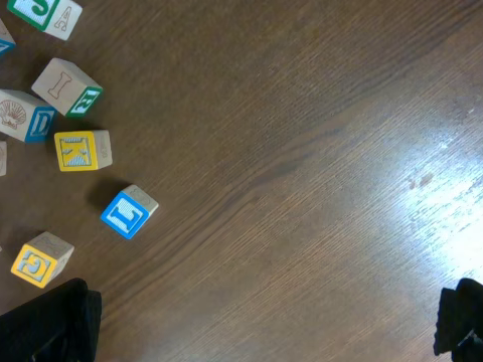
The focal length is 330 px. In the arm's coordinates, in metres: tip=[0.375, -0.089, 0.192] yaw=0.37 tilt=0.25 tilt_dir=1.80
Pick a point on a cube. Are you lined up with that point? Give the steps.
Cube: at (65, 86)
Spot straight below the gripper: (245, 178)
Gap right in the image ≈ -0.136 m
Gap up in the image ≈ 0.076 m
Image right, in the arm's axes = (cos(yaw), sin(yaw)) = (cos(0.37), sin(0.37)) = (0.932, 0.362)
Image up, in the arm's axes = (-sin(yaw), cos(yaw)) = (-0.362, 0.932)
Move = gap right × image right + gap up × image up = -0.136 × (0.932, 0.362) + 0.076 × (-0.362, 0.932) = (-0.154, 0.022) m
New position = tip + move = (0.375, -0.089) + (-0.154, 0.022) = (0.221, -0.067) m
Length of the move = √((-0.154)² + 0.022²) = 0.156 m
Lined up (within 0.02 m)? 0.156 ≥ 0.02, so no
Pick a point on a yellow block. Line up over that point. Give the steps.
Yellow block: at (74, 142)
Spot straight below the gripper: (245, 178)
Gap right in the image ≈ -0.134 m
Gap up in the image ≈ 0.035 m
Image right, in the arm's axes = (cos(yaw), sin(yaw)) = (cos(0.37), sin(0.37)) = (0.932, 0.362)
Image up, in the arm's axes = (-sin(yaw), cos(yaw)) = (-0.362, 0.932)
Move = gap right × image right + gap up × image up = -0.134 × (0.932, 0.362) + 0.035 × (-0.362, 0.932) = (-0.138, -0.016) m
New position = tip + move = (0.375, -0.089) + (-0.138, -0.016) = (0.237, -0.105) m
Length of the move = √((-0.138)² + (-0.016)²) = 0.139 m
Lined up before the move (within 0.02 m)? 0.139 ≥ 0.02, so no
